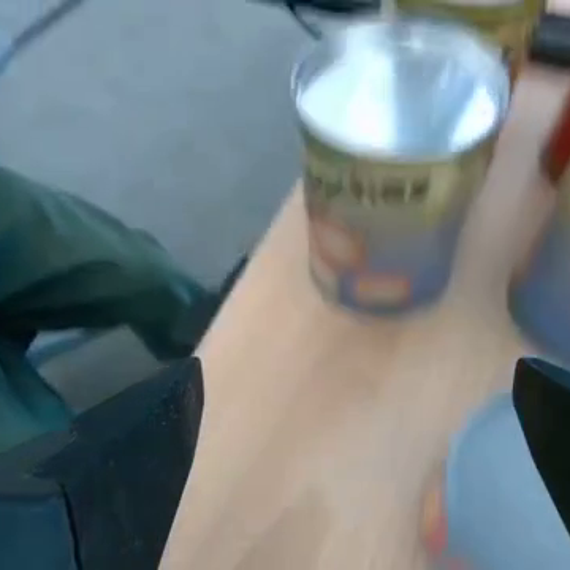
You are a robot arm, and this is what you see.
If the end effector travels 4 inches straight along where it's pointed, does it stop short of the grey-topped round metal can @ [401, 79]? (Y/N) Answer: N
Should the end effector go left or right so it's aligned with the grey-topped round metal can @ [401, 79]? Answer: right
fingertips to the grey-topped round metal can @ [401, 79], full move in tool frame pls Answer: 0.6 inches to the right / 2.4 inches up / 3.1 inches forward
